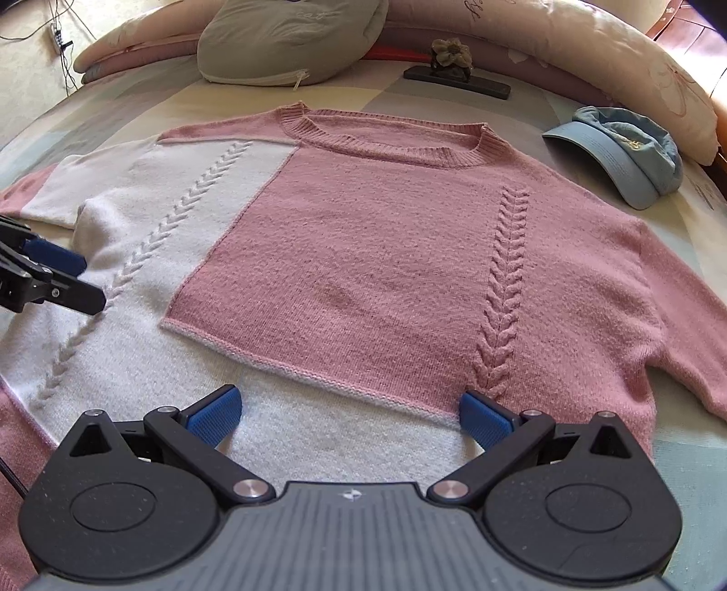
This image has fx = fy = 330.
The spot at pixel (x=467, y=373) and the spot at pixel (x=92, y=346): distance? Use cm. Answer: around 20.8 centimeters
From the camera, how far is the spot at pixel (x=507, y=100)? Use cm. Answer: around 37.6 centimeters
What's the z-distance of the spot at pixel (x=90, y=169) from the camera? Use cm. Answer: around 28.5 centimeters
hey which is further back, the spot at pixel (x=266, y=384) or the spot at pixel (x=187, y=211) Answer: the spot at pixel (x=187, y=211)
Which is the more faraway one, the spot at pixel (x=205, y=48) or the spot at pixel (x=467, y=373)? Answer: the spot at pixel (x=205, y=48)
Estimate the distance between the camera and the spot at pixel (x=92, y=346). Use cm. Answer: around 15.8 centimeters
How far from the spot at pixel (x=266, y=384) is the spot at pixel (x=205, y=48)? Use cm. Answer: around 56.4 centimeters
